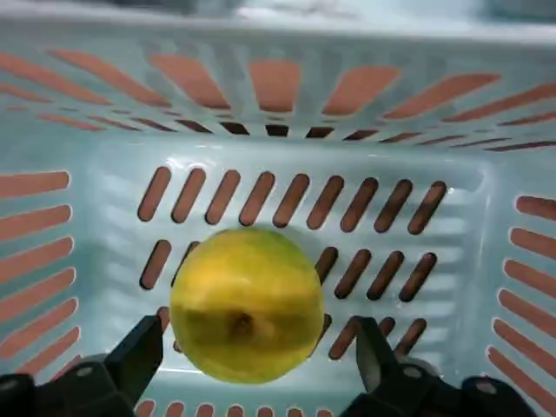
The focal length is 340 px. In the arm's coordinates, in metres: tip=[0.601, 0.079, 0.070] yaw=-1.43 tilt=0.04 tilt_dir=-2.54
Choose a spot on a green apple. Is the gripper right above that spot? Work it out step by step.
Green apple: pixel (247, 306)
Going straight down, the gripper lands at: (261, 319)
Offset right in the image ≈ -0.007 m
Offset up in the image ≈ 0.007 m
Image right, in the arm's axes = (cos(yaw), sin(yaw)) = (cos(-1.43), sin(-1.43)) = (0.140, -0.990)
Image up, in the arm's axes = (-sin(yaw), cos(yaw)) = (0.990, 0.140)
Move = offset right × image right + offset up × image up = -0.007 × (0.140, -0.990) + 0.007 × (0.990, 0.140) = (0.006, 0.008) m
Goal = tip + move = (0.601, 0.079) + (0.006, 0.008) = (0.607, 0.087) m
Distance to move = √(0.006² + 0.008²) = 0.010 m
Lined up (within 0.02 m)? 0.010 < 0.02, so yes
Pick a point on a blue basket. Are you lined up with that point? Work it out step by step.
Blue basket: pixel (486, 188)
Going straight down, the gripper lands at: (261, 319)
Offset right in the image ≈ 0.138 m
Offset up in the image ≈ 0.056 m
Image right, in the arm's axes = (cos(yaw), sin(yaw)) = (cos(-1.43), sin(-1.43)) = (0.140, -0.990)
Image up, in the arm's axes = (-sin(yaw), cos(yaw)) = (0.990, 0.140)
Move = offset right × image right + offset up × image up = 0.138 × (0.140, -0.990) + 0.056 × (0.990, 0.140) = (0.075, -0.129) m
Goal = tip + move = (0.601, 0.079) + (0.075, -0.129) = (0.676, -0.050) m
Distance to move = √(0.075² + (-0.129)²) = 0.149 m
Lined up (within 0.02 m)? 0.149 ≥ 0.02, so no
